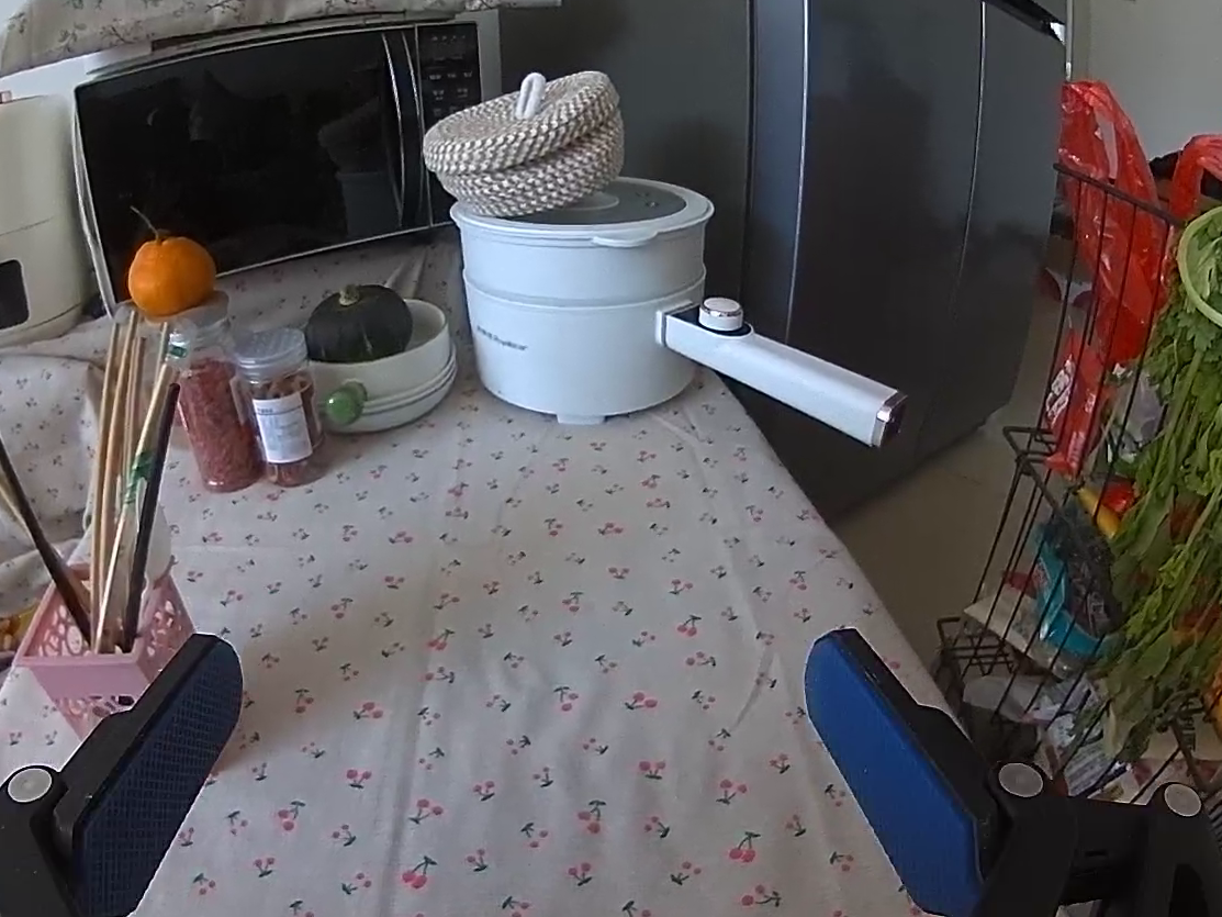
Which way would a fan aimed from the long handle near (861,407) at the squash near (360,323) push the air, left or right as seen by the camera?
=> left
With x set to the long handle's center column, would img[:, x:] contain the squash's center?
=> no
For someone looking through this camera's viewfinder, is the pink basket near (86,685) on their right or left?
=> left
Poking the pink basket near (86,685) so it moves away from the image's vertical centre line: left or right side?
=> right
